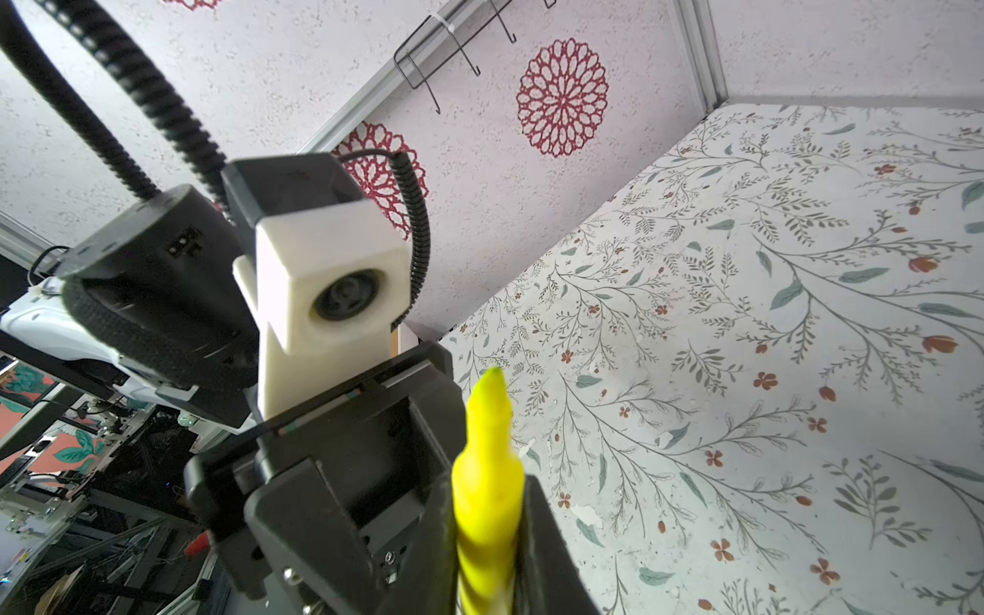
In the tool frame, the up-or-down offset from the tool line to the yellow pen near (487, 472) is 0.030 m up.
